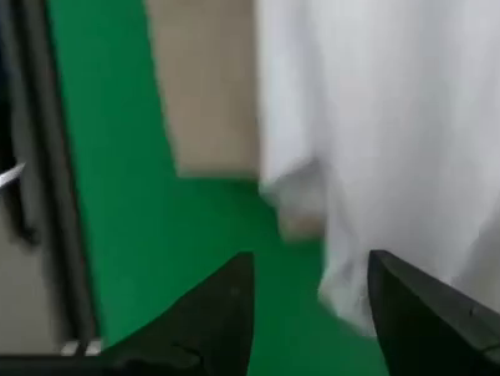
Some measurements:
(1) what sideways move puts the gripper in line with the white cloth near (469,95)?
Solution: 51 mm right
(2) Say the depth of the white cloth.
Solution: around 129 mm
